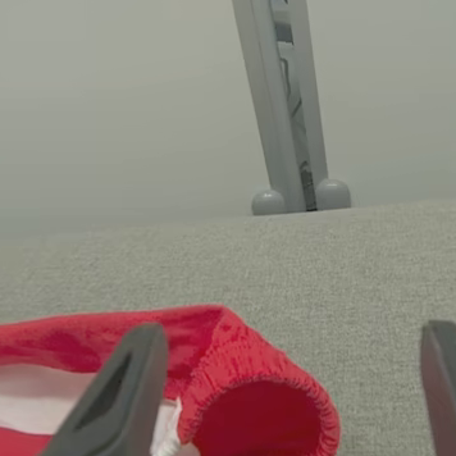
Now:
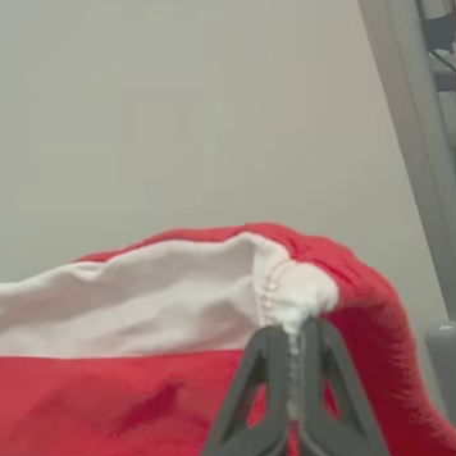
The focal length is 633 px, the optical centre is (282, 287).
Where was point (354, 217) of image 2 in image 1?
[203, 93]
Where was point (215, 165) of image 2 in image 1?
[93, 39]
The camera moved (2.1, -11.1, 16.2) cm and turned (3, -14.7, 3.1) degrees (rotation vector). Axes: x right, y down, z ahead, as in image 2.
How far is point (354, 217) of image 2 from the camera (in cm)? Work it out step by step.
Match in image 1: (203, 93)
Lens distortion: small
With the camera's turn undone = (203, 93) rotated by (-3, 14.7, -3.1) degrees = (357, 129)
Parallax in y = 129 − 217 = -88 px
Pixels from centre = 129 − 287 = -158 px
Depth = (focal length × move down − pixels from centre × move ahead) ÷ parallax = (633 × (-11.1) − (-158) × 16.2) ÷ (-88) = (-7026.3 − (-2559.6)) ÷ (-88) = -4466.7 ÷ (-88) = 50.8 cm
